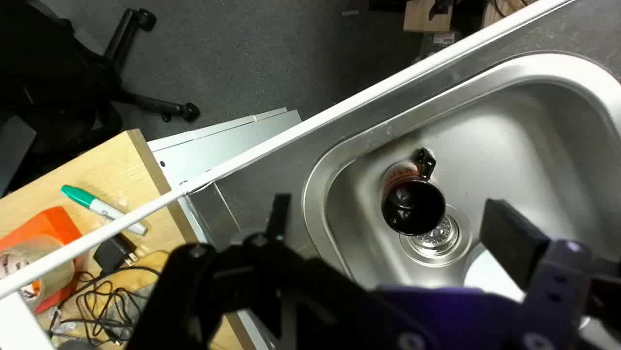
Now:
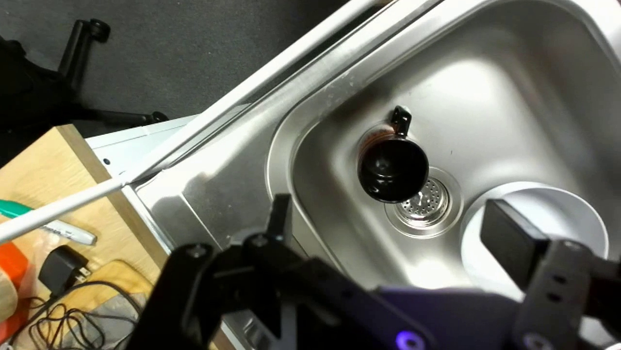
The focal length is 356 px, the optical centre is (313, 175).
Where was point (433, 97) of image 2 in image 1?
[457, 145]
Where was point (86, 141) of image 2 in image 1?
[148, 145]
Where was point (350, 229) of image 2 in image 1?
[366, 249]
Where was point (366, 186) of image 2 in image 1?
[388, 217]
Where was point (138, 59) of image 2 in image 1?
[178, 51]
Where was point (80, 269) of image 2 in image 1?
[130, 254]
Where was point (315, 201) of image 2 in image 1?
[340, 223]
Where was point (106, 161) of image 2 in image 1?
[162, 163]
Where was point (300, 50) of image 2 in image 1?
[350, 105]
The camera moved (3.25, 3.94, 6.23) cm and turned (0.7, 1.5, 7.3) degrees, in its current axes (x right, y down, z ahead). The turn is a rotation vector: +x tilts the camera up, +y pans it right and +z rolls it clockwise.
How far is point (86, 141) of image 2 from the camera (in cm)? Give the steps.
Same point in image 1: (148, 145)
Lens distortion: small
Corrected for the turn = (148, 145) rotated by (-0.7, -1.5, -7.3) degrees = (134, 171)
Parallax in x = 134 - 86 = 48 px
Pixels from centre = 134 - 313 = -179 px
Depth = (focal length × move right - pixels from centre × move ahead) / parallax = (356 × 3.25 - (-179) × 6.23) / 48 = (1157 - (-1115.17)) / 48 = 2272.17 / 48 = 47.3 cm
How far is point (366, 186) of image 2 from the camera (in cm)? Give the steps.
Same point in image 1: (388, 217)
Lens distortion: small
Corrected for the turn = (388, 217) rotated by (-0.7, -1.5, -7.3) degrees = (383, 212)
Parallax in y = 212 - 186 = 26 px
Pixels from centre = 212 - 175 = 37 px
Depth = (focal length × move down - pixels from centre × move ahead) / parallax = (356 × 3.94 - 37 × 6.23) / 26 = (1402.64 - 230.51) / 26 = 1172.13 / 26 = 45.1 cm
